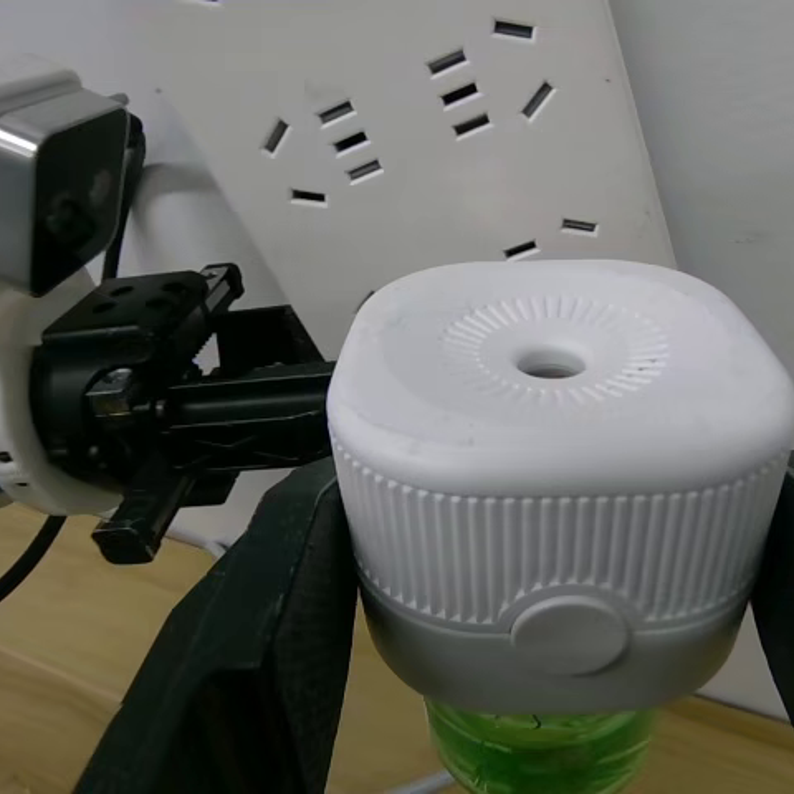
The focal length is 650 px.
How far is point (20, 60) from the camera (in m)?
0.129
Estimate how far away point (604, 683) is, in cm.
7.8
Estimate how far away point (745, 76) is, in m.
0.149
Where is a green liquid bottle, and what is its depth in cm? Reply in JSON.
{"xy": [540, 751], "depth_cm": 8.8}
